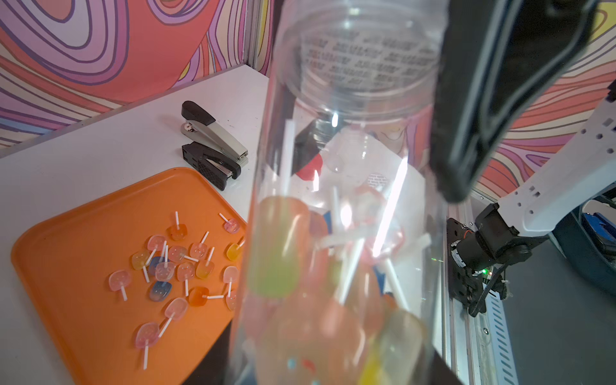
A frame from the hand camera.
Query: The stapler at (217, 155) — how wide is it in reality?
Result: About 8.9 cm across.
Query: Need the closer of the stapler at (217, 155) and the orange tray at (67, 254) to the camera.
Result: The orange tray, it seems.
